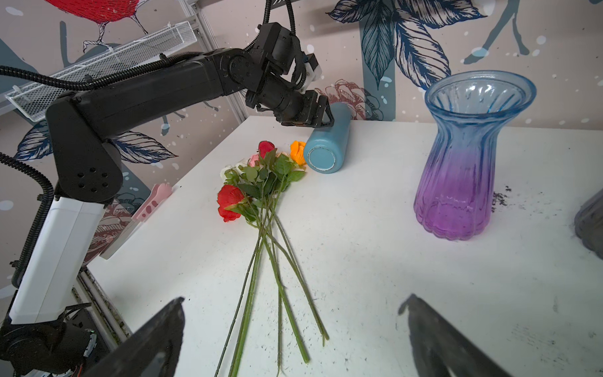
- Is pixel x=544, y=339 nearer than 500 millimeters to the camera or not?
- Yes.
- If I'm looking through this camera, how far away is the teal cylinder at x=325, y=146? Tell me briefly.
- Roughly 503 millimeters.
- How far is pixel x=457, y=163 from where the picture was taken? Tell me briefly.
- About 289 millimeters from the camera.
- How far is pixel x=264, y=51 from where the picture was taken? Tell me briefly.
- It's roughly 373 millimeters from the lens.
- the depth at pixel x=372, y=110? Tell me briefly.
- Depth: 669 millimeters.
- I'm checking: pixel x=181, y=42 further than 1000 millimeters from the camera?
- No.
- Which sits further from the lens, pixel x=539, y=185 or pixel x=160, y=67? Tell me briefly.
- Farther: pixel x=539, y=185
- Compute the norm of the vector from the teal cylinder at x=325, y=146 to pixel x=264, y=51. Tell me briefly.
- ~218 millimeters
